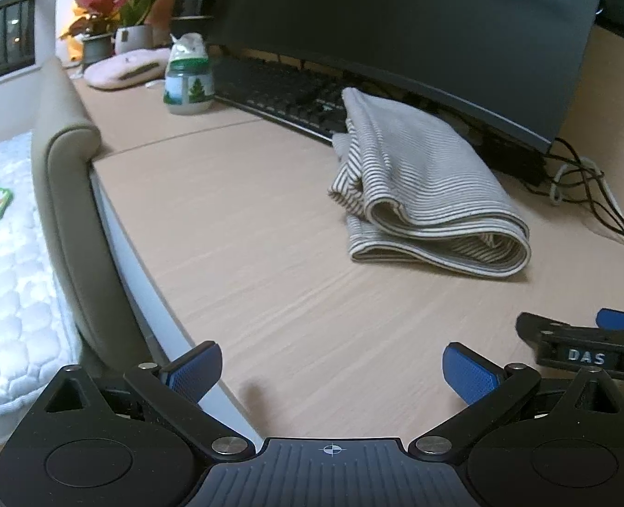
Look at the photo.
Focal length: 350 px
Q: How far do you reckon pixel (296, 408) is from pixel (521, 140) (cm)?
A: 33.1 centimetres
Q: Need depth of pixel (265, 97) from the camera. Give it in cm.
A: 45.9 centimetres
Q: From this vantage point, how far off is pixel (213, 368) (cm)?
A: 12.6 centimetres
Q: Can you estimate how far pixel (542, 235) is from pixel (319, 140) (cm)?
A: 29.2 centimetres
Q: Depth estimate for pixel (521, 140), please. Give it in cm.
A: 30.3 centimetres
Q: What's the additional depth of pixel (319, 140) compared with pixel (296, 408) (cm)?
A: 26.0 centimetres
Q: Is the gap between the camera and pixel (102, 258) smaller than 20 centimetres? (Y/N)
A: N
